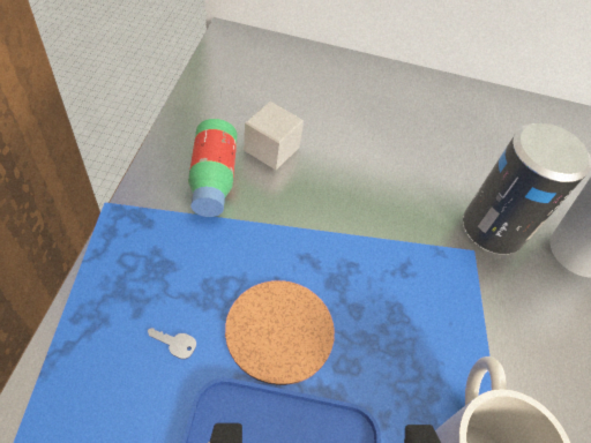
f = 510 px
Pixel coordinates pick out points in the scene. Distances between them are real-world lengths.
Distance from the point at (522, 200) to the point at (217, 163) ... 274 millimeters
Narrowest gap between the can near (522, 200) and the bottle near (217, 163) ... 236 millimeters
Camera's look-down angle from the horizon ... 54 deg
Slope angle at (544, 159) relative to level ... 1 deg
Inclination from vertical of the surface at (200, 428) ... 90 deg
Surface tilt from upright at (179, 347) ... 90 deg
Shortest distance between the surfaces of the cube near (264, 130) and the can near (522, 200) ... 188 millimeters
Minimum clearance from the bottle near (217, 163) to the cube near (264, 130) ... 7 millimeters
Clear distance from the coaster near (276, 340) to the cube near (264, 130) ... 134 millimeters
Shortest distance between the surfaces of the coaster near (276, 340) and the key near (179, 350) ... 24 millimeters
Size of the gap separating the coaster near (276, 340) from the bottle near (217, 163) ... 78 millimeters
